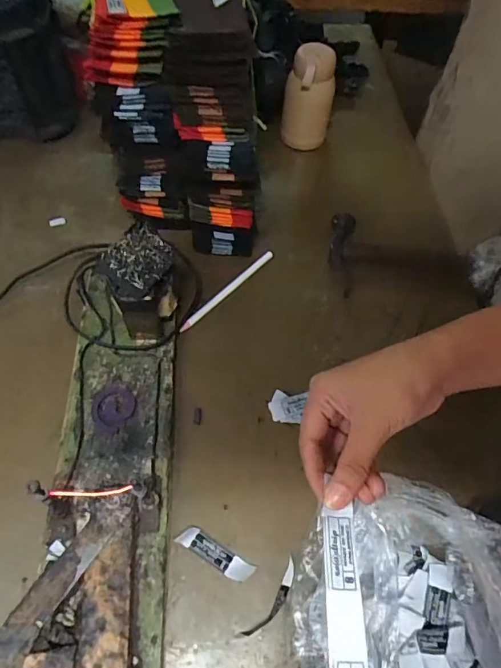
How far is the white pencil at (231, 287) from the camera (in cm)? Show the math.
Opposite edges: (179, 332), (272, 252)
Actual size across the view ~ 15.4 cm
Size in pixels = sqrt((272 - 179)**2 + (332 - 252)**2) = 123 px
Focal length ~ 460 px
Distance from the camera = focal length * actual size / size in pixels = 460 * 15.4 / 123 = 57.6 cm
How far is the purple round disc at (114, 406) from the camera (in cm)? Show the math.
Opposite edges: (92, 406), (136, 406)
Actual size across the view ~ 4.6 cm
Size in pixels = 136 - 92 = 44 px
Distance from the camera = focal length * actual size / size in pixels = 460 * 4.6 / 44 = 48.1 cm
